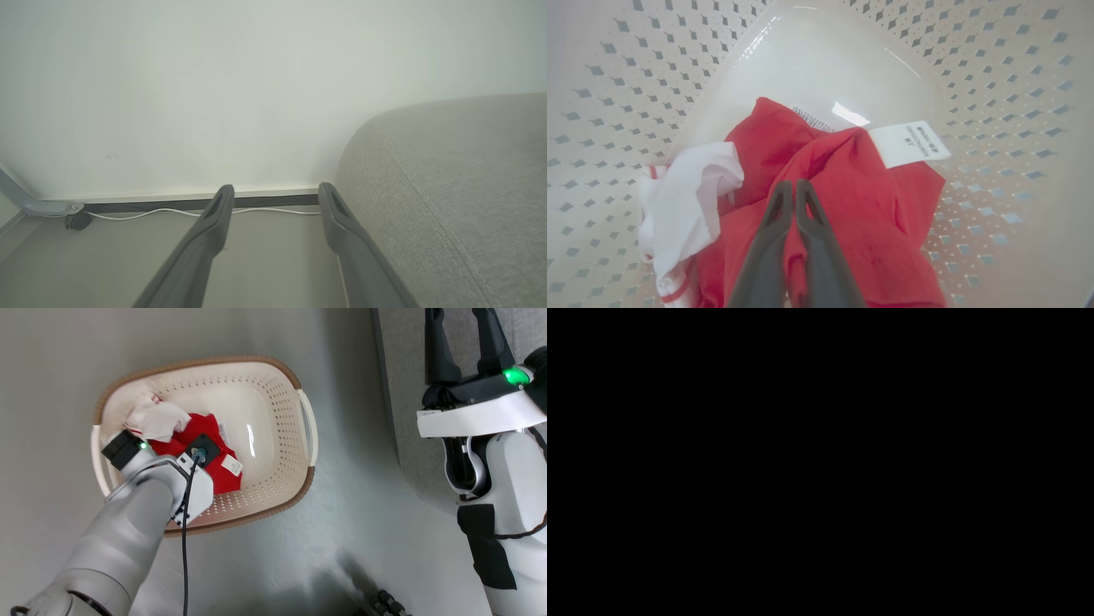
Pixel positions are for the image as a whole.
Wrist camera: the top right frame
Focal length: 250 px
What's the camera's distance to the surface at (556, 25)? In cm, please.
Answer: Approx. 9.4 centimetres
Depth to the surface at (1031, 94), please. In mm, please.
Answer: Approx. 140 millimetres
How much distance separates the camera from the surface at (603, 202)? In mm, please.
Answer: Approx. 159 millimetres
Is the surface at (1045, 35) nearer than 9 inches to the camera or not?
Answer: Yes
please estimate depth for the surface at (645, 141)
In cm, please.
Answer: Approx. 18.1 centimetres
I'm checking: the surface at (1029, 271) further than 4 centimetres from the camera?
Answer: Yes
